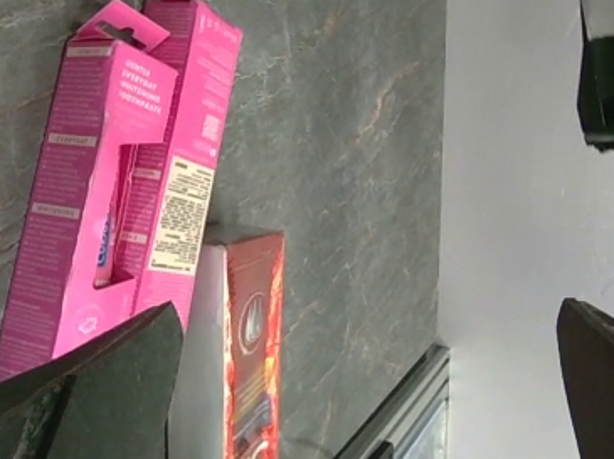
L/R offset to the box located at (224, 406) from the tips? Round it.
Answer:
8 centimetres to the left to line up with the box located at (224, 406).
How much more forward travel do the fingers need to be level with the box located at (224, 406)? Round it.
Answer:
It's 7 centimetres.
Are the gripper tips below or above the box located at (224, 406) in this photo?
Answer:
In the photo, the gripper tips are above the box located at (224, 406).
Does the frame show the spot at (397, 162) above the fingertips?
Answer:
Yes.
